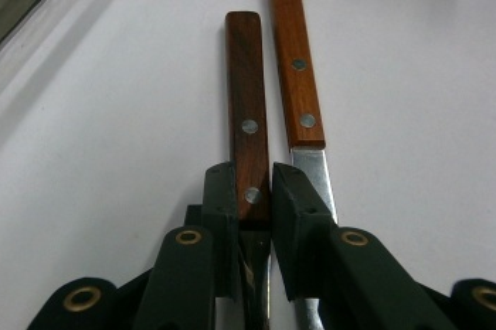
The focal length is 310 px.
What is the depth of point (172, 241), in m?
0.066
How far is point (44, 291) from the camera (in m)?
0.097
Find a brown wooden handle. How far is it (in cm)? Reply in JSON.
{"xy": [295, 64], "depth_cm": 12.4}
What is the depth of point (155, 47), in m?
0.138
